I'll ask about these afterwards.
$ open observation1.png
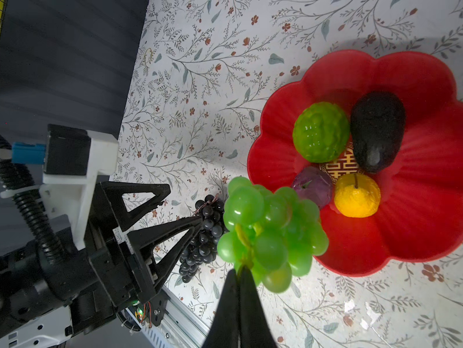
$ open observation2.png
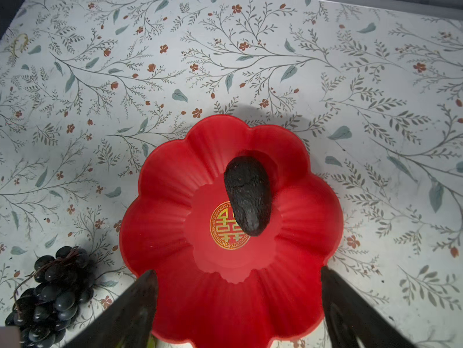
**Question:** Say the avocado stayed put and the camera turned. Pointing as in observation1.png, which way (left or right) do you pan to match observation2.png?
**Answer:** right

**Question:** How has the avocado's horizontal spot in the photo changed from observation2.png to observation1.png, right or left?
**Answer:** right

